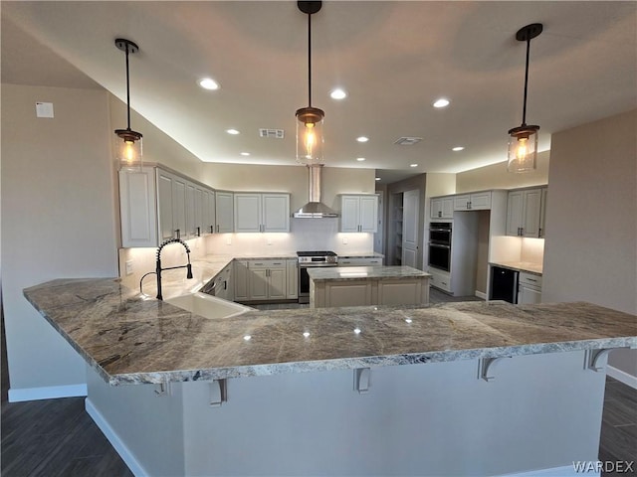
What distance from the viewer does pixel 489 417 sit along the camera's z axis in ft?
5.06

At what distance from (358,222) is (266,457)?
478 centimetres

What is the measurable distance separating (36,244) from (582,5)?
13.4ft

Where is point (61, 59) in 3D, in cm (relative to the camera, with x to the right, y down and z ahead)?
(-182, -127, 188)

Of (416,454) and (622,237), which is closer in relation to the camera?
(416,454)

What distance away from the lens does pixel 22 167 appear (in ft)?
7.20

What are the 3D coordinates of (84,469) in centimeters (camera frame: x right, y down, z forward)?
(-156, 154, 177)

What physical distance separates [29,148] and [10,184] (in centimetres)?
33

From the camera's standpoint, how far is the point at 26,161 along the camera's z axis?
86.5 inches

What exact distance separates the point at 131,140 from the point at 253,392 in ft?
5.95

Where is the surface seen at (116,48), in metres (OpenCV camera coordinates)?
(-1.33, -1.26, 1.75)

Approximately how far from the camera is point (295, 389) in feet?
4.36

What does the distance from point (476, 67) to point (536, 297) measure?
3.58 m

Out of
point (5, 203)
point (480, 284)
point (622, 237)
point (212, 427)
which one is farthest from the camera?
point (480, 284)

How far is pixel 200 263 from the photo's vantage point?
4387 millimetres

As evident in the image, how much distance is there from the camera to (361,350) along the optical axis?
41.3 inches

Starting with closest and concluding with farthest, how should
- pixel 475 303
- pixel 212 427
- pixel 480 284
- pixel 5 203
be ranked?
pixel 212 427 < pixel 475 303 < pixel 5 203 < pixel 480 284

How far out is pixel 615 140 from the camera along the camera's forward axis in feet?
9.14

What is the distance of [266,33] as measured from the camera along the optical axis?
1607 mm

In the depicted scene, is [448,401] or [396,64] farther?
[396,64]

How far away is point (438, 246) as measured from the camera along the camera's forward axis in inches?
242

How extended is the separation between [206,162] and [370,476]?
555 centimetres
